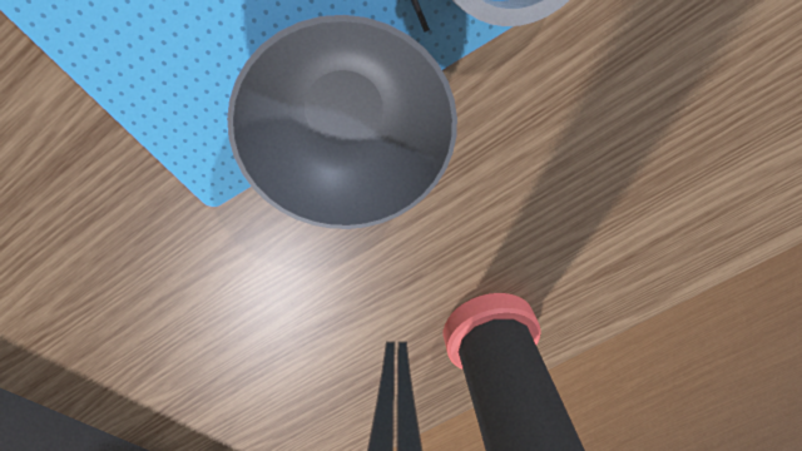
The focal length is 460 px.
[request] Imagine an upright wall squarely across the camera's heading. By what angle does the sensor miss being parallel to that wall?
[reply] 54°
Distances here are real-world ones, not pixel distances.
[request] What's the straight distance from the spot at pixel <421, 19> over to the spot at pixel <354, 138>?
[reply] 3.4 inches
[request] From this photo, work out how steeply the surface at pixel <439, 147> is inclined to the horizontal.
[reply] 72°
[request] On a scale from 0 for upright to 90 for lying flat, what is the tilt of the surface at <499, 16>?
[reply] 90°
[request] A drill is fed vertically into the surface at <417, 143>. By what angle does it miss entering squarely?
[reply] 53°
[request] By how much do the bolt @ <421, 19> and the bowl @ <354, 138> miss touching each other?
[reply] 0.8 inches
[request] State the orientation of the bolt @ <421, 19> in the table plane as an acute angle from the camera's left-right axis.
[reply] 64°
